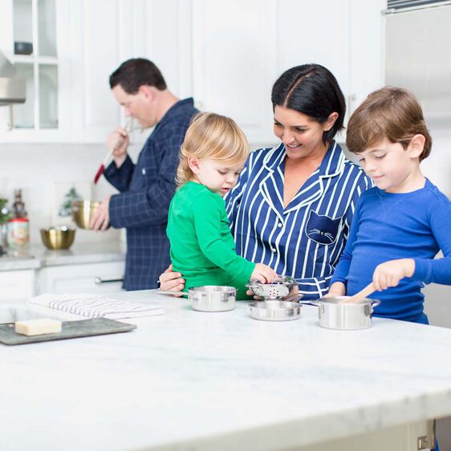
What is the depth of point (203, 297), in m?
2.505
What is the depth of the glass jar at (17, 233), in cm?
424.2
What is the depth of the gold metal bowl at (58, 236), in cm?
424.4
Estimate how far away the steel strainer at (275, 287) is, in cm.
254.8
